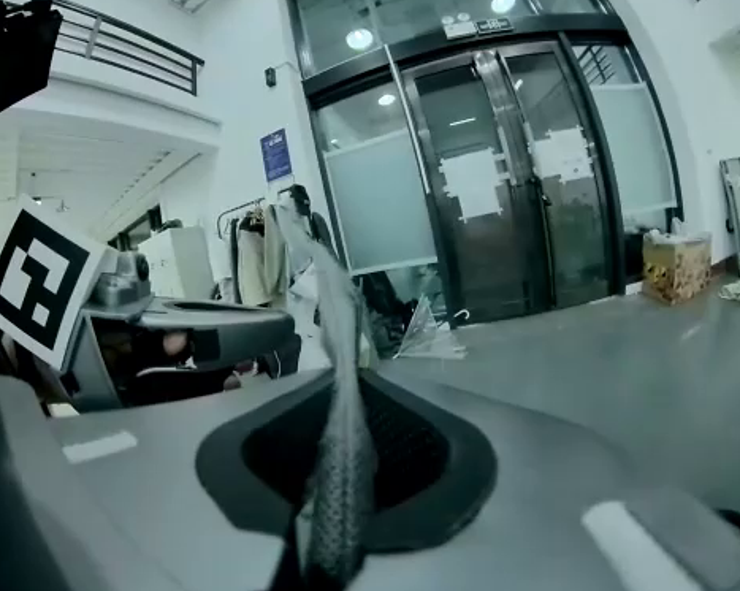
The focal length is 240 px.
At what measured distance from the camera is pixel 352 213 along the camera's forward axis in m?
2.213

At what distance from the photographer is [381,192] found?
207.8cm

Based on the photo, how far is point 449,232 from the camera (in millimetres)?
2006

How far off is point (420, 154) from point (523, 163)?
906 millimetres

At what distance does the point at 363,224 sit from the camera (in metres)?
2.220

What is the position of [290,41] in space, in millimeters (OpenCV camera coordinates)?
(-828, -2618, 1573)

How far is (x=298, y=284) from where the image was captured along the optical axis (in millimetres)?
1757

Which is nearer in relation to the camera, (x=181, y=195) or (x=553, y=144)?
(x=553, y=144)

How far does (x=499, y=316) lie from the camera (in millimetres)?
2120

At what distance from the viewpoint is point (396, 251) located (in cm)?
221.7

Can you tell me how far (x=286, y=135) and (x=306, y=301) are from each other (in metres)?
1.506

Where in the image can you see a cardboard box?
(680,268)

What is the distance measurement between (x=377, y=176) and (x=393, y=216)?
1.332 feet

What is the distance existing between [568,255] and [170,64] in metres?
4.423

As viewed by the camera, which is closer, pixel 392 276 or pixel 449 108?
pixel 449 108

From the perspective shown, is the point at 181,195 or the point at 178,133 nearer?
the point at 178,133

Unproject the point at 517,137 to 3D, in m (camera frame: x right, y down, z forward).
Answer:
(1.289, -1.293, 1.578)

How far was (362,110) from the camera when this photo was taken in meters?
1.861
